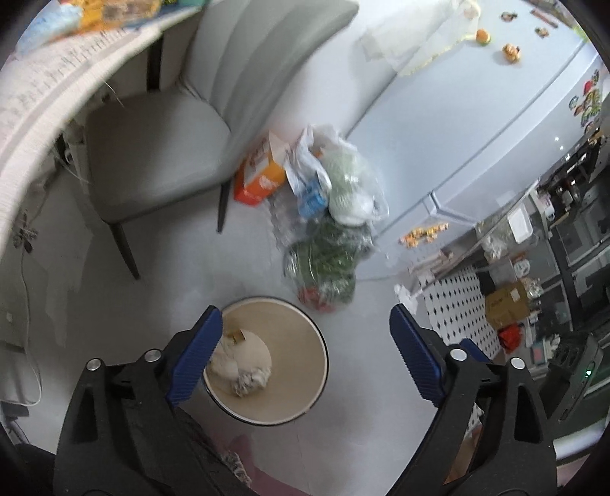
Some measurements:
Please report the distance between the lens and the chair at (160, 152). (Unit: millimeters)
About 432 mm.
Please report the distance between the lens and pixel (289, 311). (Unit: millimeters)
About 450 mm.
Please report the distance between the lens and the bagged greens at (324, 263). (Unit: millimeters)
About 803 mm.
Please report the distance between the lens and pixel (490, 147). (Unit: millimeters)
About 440 mm.
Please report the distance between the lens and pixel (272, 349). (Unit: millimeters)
About 572 mm.
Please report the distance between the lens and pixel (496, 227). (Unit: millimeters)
About 907 mm.
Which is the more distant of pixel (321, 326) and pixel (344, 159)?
My answer is pixel (321, 326).
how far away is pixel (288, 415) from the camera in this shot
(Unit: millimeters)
Around 341 mm.
